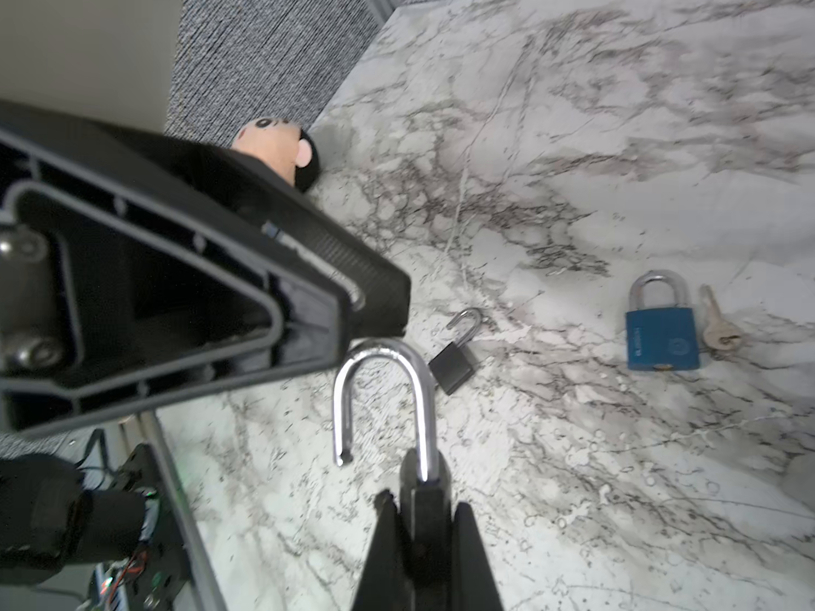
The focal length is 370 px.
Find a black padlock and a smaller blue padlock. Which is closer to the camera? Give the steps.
Black padlock: pixel (452, 365), depth ≈ 28.8 cm
Smaller blue padlock: pixel (660, 329), depth ≈ 22.4 cm
Compare the depths: 22.4 < 28.8
Answer: smaller blue padlock
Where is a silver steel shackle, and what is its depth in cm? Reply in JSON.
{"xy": [383, 347], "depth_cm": 8.8}
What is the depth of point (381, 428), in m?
0.310
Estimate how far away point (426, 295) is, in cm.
34.5
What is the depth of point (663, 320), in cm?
22.6
